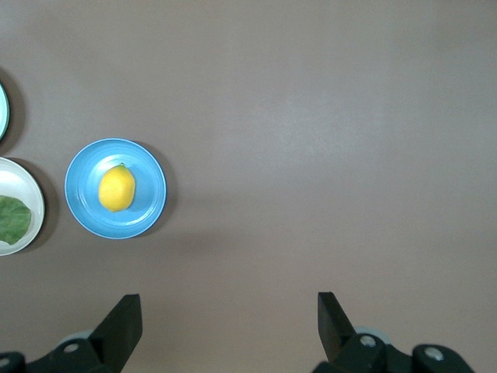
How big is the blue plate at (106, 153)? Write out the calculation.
Physical size ≈ 20.2 cm
Edge pixels: (65, 188), (166, 188)
Size in the image = 166 − 65 = 101 px
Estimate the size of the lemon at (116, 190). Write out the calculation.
Physical size ≈ 8.7 cm
Edge pixels: (116, 165), (116, 211)
Size in the image = 211 − 165 = 46 px
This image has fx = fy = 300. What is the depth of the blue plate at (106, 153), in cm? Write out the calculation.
Distance = focal length × physical size / size in the image = 300 × 20.2 / 101 = 60.0 cm
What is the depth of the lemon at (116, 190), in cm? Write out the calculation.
Distance = focal length × physical size / size in the image = 300 × 8.7 / 46 = 56.7 cm
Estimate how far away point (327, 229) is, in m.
0.621
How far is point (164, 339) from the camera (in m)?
0.650
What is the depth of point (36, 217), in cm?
61.0
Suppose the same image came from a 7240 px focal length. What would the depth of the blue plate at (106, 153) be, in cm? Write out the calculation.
Distance = focal length × physical size / size in the image = 7240 × 20.2 / 101 = 1448.0 cm
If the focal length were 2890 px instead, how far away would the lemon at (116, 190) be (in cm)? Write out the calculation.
Distance = focal length × physical size / size in the image = 2890 × 8.7 / 46 = 546.6 cm
